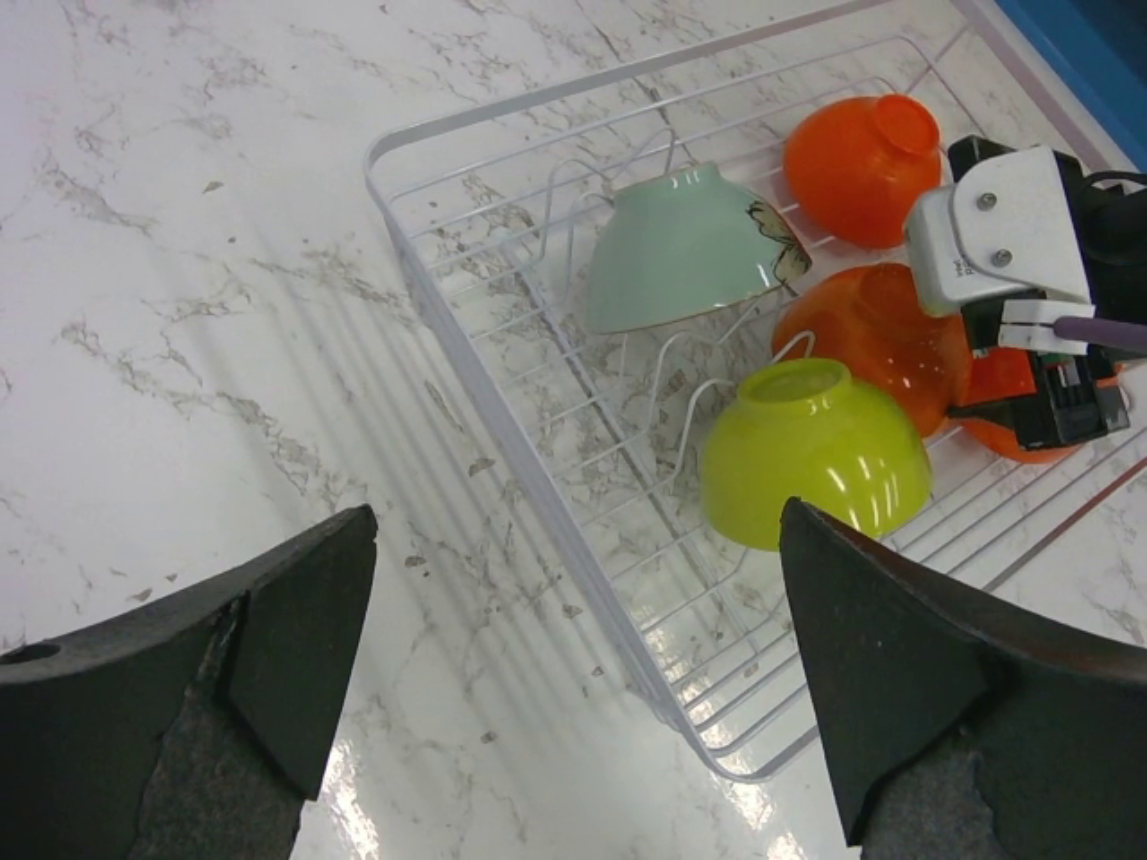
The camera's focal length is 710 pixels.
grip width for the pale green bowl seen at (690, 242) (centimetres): 9.2
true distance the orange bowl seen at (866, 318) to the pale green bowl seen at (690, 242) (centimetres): 12.1
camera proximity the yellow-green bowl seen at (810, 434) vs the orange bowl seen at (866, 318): yellow-green bowl
